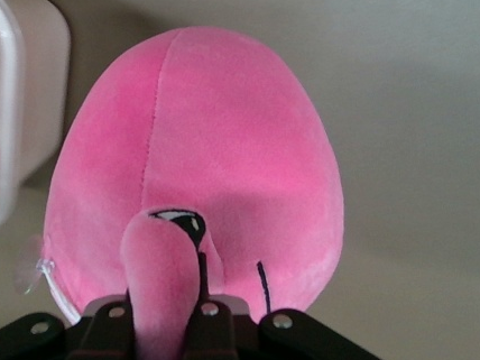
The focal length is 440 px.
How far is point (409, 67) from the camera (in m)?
0.412
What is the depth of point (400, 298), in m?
0.483
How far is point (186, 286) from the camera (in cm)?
11.4
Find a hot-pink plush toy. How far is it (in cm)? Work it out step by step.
Position in the image: (196, 129)
Endpoints: (47, 273), (320, 122)
Span in pixels = √((320 - 47)² + (273 - 122)²) = 312 px
Real span ≈ 13.3 cm
Depth = focal length × real span / span in pixels = 440 × 13.3 / 312 = 18.8 cm
